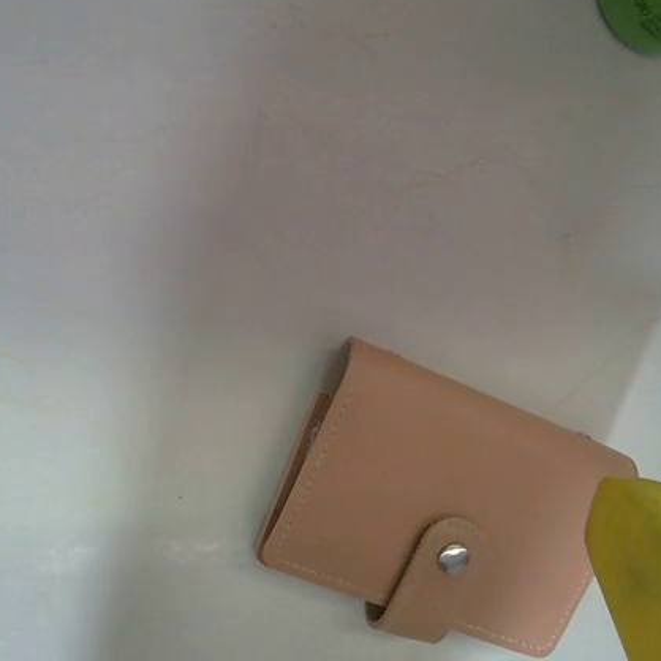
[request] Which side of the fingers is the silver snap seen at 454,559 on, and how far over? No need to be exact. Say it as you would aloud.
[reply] Five centimetres right
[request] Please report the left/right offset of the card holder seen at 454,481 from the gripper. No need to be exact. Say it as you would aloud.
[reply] Five centimetres right
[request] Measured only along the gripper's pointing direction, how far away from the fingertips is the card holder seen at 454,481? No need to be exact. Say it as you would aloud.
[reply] Seven centimetres
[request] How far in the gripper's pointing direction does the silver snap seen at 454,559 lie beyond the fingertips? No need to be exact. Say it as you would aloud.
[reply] Six centimetres
